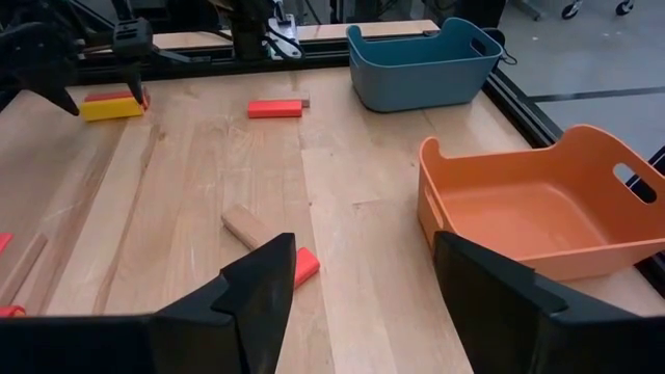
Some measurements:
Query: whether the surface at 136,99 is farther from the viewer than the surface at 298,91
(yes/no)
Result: No
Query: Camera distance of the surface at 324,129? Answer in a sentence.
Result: It's roughly 457mm from the lens.
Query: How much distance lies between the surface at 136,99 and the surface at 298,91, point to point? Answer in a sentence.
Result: It's about 225mm.
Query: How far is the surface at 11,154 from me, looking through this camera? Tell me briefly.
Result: Around 412mm.
